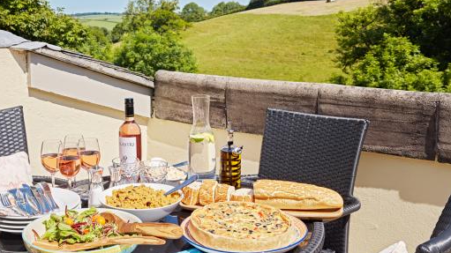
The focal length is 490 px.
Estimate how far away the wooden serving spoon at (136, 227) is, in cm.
126.1
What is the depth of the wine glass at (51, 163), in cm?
170.8
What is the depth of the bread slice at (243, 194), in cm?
156.8
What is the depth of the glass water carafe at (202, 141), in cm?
180.2
